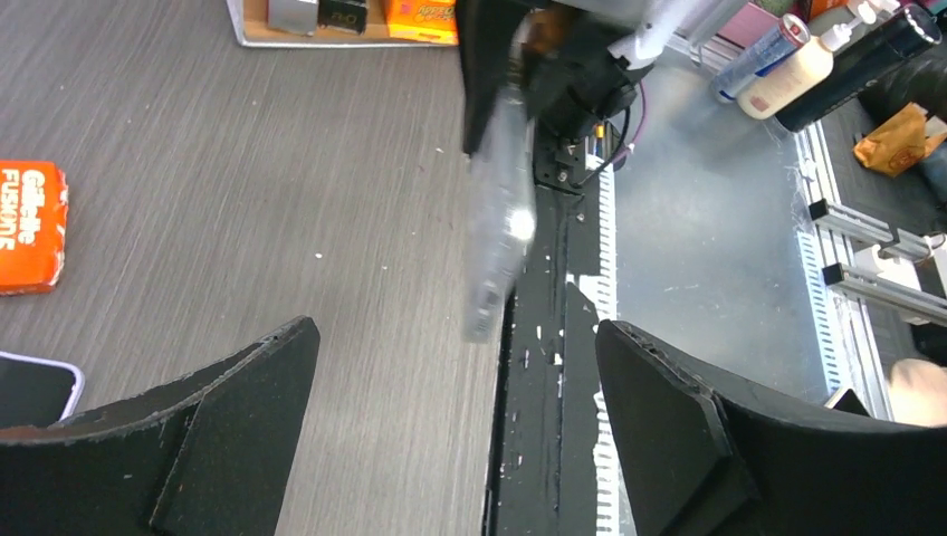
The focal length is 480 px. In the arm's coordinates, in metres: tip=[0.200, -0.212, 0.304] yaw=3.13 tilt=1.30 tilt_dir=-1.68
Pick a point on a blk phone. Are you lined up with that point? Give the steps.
Blk phone: at (40, 382)
Spot straight below the gripper: (344, 423)
Error right in the picture: about -0.211 m
Error up in the picture: about 0.018 m
Picture right, in the arm's axes = (cos(yaw), sin(yaw)) = (cos(3.13), sin(3.13)) = (-1.000, 0.012)
Picture up, in the arm's axes = (-sin(yaw), cos(yaw)) = (-0.012, -1.000)
Move = error right * picture right + error up * picture up = -0.211 * (-1.000, 0.012) + 0.018 * (-0.012, -1.000) = (0.211, -0.021) m
Target = tip + move = (0.200, -0.212) + (0.211, -0.021) = (0.411, -0.233) m
Length of the move = sqrt(0.211^2 + (-0.021)^2) = 0.212 m
Lined up (within 0.02 m)? 0.212 >= 0.02, so no
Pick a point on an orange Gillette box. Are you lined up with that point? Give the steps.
Orange Gillette box: at (34, 192)
Spot straight below the gripper: (344, 423)
Error right in the picture: about -0.250 m
Error up in the picture: about 0.154 m
Picture right, in the arm's axes = (cos(yaw), sin(yaw)) = (cos(3.13), sin(3.13)) = (-1.000, 0.012)
Picture up, in the arm's axes = (-sin(yaw), cos(yaw)) = (-0.012, -1.000)
Move = error right * picture right + error up * picture up = -0.250 * (-1.000, 0.012) + 0.154 * (-0.012, -1.000) = (0.248, -0.157) m
Target = tip + move = (0.200, -0.212) + (0.248, -0.157) = (0.448, -0.369) m
Length of the move = sqrt(0.248^2 + (-0.157)^2) = 0.294 m
Lined up (within 0.02 m)? 0.294 >= 0.02, so no
